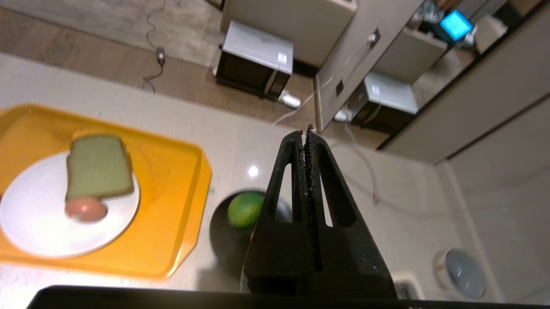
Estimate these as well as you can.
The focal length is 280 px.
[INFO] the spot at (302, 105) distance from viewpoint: 212.3 centimetres
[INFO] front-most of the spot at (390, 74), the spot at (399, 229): The spot at (399, 229)
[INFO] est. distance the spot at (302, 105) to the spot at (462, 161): 134.9 centimetres
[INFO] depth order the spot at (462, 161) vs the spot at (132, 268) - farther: The spot at (462, 161)
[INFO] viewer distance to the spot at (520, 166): 74.9 centimetres
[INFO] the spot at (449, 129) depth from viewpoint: 96.1 centimetres
